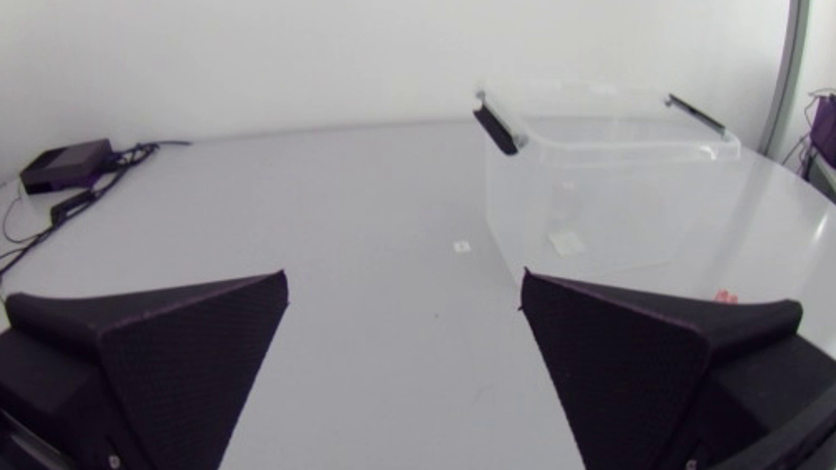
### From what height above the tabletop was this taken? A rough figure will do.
The camera is at 29 cm.

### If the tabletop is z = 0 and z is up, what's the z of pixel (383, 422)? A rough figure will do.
Its height is 0 cm.

